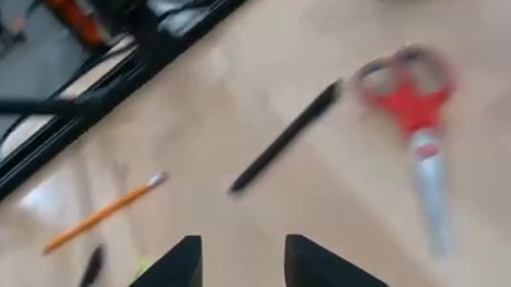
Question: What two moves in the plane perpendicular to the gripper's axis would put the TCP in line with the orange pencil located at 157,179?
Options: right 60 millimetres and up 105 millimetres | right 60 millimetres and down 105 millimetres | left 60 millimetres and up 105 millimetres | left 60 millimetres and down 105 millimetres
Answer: left 60 millimetres and down 105 millimetres

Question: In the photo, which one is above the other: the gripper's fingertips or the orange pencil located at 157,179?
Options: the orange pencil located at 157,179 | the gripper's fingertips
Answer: the orange pencil located at 157,179

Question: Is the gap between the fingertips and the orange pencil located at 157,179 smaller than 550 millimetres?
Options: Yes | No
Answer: Yes

